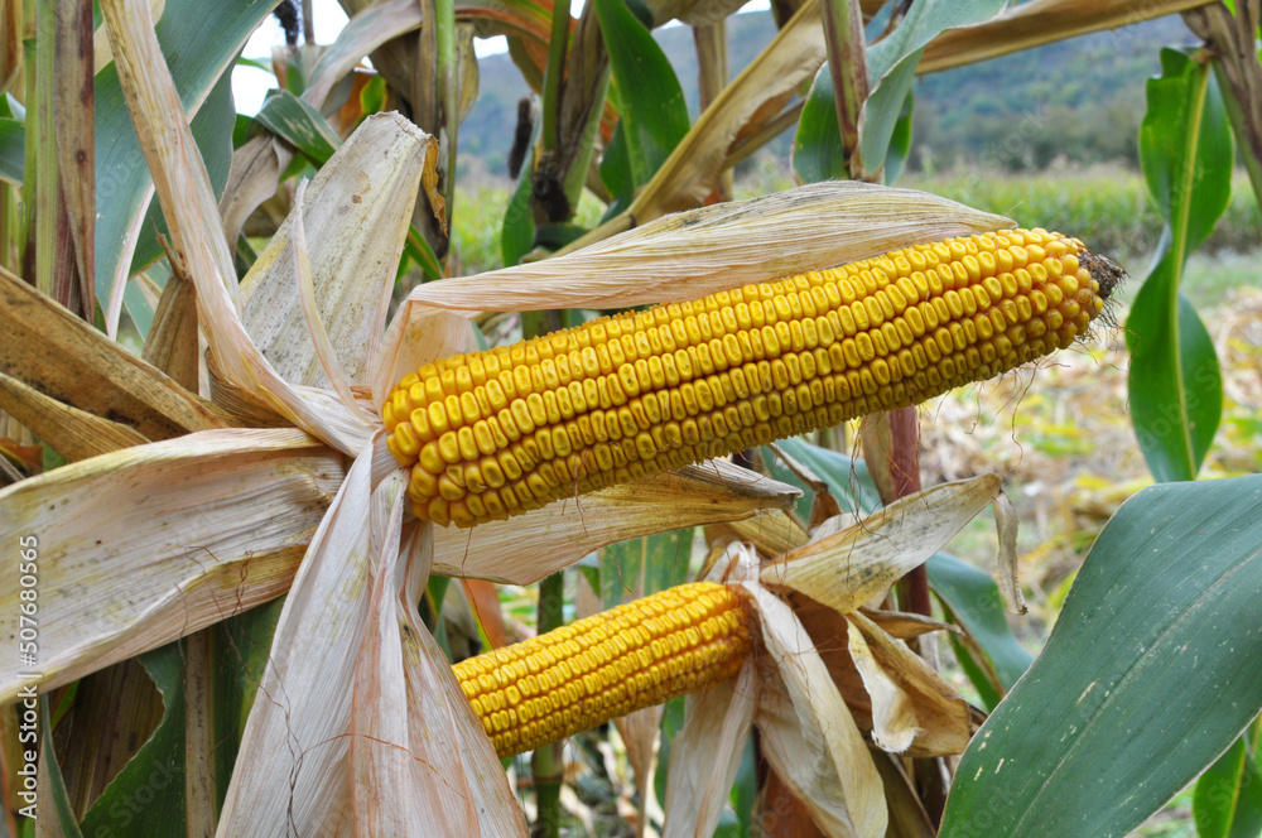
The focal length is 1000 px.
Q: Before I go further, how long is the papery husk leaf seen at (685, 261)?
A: 17.1 cm
